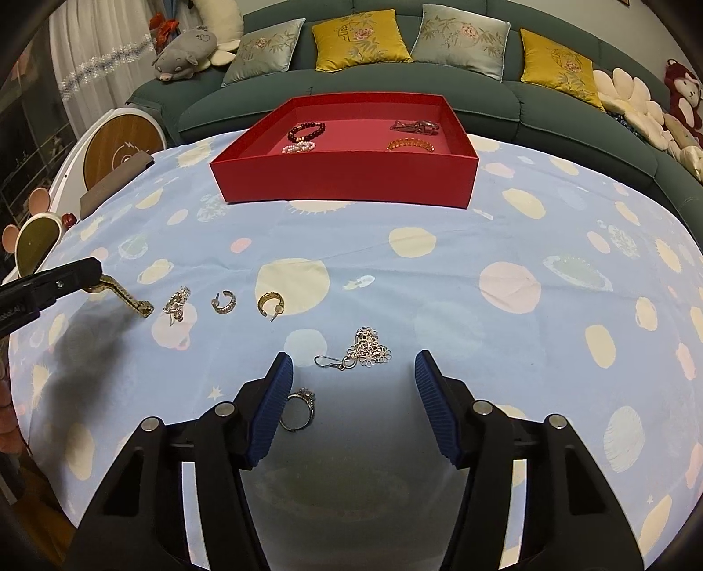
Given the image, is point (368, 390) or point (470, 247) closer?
point (368, 390)

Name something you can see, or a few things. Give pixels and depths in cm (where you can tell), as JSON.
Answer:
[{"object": "silver ring", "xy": [299, 411]}, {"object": "silver flower earring", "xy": [367, 347], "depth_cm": 14.7}, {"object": "bracelet", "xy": [128, 297]}]

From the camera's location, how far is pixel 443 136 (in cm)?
31.6

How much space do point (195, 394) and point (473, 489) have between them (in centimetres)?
15.4

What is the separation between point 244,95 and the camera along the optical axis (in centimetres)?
82.2

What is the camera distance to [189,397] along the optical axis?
13.4 cm

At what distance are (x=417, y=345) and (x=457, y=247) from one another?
8.5 cm

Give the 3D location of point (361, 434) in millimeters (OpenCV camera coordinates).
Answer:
(5, 73, 118)

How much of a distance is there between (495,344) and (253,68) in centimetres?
148.6

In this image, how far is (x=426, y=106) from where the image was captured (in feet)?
1.098

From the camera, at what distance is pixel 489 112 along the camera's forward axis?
637mm

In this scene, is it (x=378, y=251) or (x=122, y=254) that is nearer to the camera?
(x=378, y=251)

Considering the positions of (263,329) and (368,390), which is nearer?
(368,390)

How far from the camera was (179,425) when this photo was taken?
6.8 cm

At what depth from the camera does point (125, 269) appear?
0.215 metres

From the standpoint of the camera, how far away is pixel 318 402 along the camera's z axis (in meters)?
0.130

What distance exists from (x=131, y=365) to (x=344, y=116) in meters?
0.427

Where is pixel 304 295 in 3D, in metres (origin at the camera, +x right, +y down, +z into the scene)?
(-0.031, 0.007, 0.173)
